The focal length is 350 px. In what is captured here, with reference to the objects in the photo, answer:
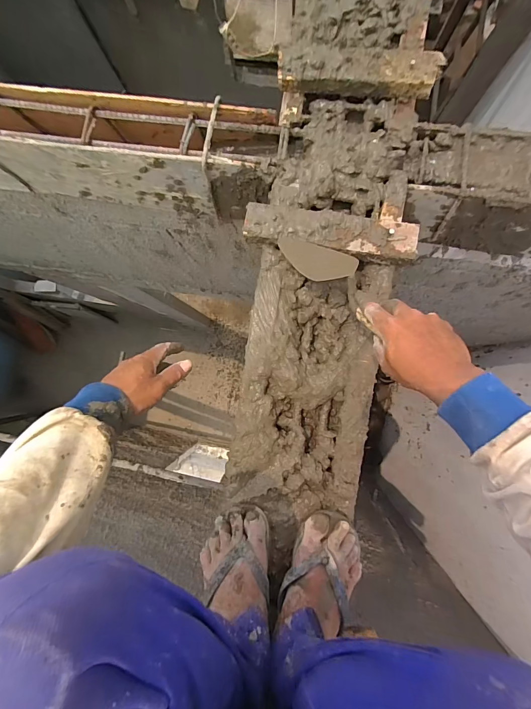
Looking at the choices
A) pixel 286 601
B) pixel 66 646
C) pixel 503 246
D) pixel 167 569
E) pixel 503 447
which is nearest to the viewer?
pixel 66 646

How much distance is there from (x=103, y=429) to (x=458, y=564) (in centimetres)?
241.6

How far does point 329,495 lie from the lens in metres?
0.577

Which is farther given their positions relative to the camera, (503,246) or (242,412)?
(503,246)

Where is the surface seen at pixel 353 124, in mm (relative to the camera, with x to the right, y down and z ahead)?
(155, -404, 622)

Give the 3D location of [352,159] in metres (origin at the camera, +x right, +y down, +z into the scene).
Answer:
(0.140, -0.315, 0.573)

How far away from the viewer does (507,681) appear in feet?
0.634

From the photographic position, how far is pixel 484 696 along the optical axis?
0.605ft

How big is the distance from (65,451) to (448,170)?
67.9 cm

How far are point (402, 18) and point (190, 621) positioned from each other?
877 mm

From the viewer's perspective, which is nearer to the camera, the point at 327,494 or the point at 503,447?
the point at 503,447

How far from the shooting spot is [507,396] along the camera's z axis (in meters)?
0.333

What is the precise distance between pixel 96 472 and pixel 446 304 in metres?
1.357

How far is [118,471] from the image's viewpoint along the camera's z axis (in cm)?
253.0

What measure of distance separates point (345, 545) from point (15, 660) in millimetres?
464

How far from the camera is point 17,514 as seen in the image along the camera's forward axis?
0.281 metres

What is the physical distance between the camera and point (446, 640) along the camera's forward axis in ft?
4.737

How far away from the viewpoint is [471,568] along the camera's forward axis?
6.451 ft

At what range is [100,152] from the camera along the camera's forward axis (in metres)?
0.611

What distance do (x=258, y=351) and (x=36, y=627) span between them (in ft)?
1.448

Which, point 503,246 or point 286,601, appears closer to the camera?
point 286,601

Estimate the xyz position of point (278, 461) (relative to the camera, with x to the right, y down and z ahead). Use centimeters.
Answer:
(2.2, 17.4, 57.8)

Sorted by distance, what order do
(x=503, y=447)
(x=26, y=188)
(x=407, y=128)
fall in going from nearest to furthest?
(x=503, y=447) < (x=407, y=128) < (x=26, y=188)
